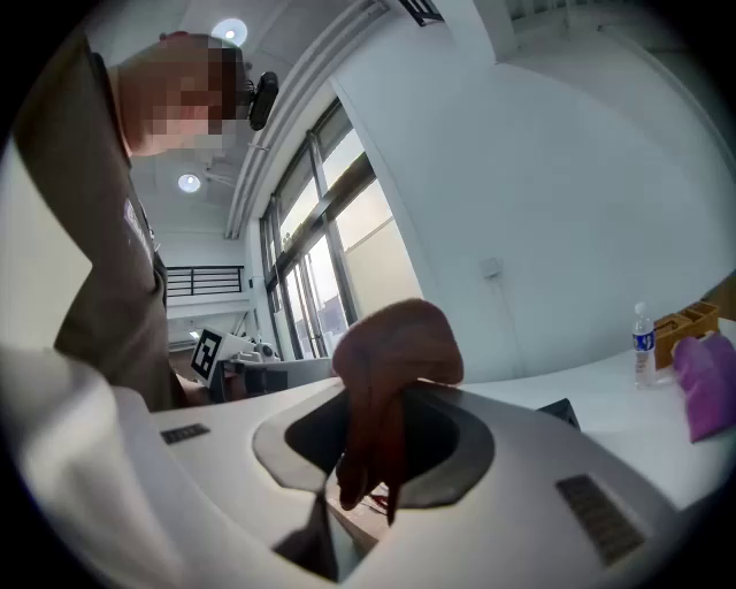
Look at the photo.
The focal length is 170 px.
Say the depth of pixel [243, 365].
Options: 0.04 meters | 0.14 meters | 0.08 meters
0.14 meters
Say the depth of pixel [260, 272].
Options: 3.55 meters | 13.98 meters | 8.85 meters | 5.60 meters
3.55 meters
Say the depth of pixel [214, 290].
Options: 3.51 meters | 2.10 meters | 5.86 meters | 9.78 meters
3.51 meters
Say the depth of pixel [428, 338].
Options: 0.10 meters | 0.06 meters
0.10 meters
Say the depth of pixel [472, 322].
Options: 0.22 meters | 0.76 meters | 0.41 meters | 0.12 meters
0.76 meters
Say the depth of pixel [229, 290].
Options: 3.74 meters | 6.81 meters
3.74 meters
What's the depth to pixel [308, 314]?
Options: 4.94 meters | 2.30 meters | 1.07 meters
2.30 meters
